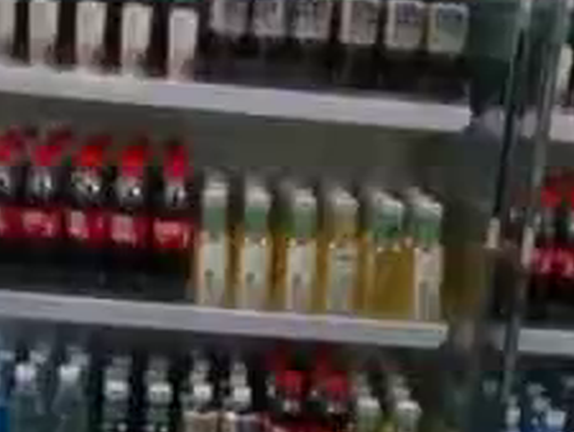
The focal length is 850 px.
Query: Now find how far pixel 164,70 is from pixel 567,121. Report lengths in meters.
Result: 0.658 meters
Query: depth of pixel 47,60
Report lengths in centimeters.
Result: 135.4 centimeters
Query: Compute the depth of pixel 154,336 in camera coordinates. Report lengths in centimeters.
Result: 158.5 centimeters
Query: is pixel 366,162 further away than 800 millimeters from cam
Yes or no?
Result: yes
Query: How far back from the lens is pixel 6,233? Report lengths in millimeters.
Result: 1342 millimeters
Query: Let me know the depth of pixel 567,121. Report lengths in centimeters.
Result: 140.2 centimeters
